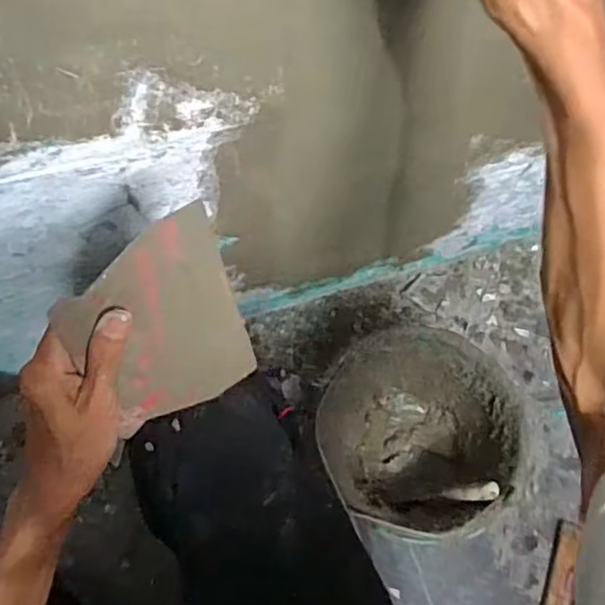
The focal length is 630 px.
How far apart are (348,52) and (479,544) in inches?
27.64

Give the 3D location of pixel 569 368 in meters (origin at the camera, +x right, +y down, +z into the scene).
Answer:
(0.176, 0.043, 0.414)

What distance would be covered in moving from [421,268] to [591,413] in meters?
0.680

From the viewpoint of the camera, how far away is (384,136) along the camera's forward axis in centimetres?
72.7

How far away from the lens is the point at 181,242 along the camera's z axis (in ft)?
1.509

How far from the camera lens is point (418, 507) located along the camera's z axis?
32.70 inches

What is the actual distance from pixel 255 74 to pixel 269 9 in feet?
0.217

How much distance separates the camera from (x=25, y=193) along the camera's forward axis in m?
0.600

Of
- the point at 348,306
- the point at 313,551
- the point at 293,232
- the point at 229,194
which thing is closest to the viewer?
the point at 313,551

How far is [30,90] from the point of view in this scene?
497mm

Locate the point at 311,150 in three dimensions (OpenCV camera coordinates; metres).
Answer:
(0.010, -0.169, 0.701)

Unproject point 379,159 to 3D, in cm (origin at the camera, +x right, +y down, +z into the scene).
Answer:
(9.3, -17.4, 76.5)

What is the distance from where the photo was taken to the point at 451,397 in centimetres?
93.2

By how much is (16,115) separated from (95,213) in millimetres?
159

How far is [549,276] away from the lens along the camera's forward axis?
409 mm

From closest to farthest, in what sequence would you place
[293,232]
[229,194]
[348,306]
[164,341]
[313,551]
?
[164,341], [313,551], [229,194], [293,232], [348,306]

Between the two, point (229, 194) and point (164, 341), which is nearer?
point (164, 341)

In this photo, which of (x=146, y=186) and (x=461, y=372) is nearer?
(x=146, y=186)

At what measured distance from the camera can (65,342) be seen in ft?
1.417

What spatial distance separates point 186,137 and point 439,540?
1.727ft

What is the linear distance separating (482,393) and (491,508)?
0.520 feet

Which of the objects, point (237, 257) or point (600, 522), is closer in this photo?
point (600, 522)

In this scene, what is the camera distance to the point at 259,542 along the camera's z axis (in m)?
0.520
